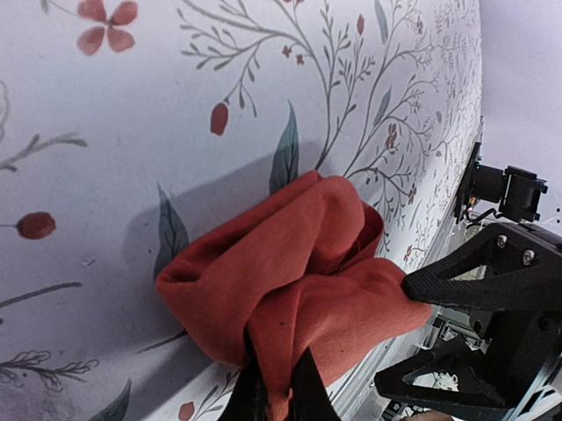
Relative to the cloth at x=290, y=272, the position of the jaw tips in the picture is lower.
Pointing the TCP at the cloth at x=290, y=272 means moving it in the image up.
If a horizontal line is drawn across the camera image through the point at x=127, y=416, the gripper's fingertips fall above it.
